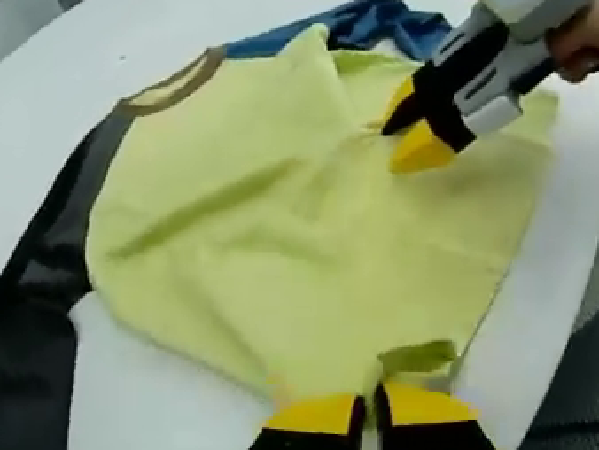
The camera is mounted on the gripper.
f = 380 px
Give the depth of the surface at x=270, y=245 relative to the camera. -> 0.238 m.
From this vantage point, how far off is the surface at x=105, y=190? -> I'd say 0.296 m.
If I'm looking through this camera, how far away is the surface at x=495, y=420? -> Around 0.161 m.
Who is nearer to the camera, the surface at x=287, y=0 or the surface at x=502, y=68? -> Going with the surface at x=502, y=68.
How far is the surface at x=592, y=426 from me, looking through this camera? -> Somewhere near 0.132 m.
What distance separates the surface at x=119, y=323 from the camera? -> About 0.231 m from the camera.
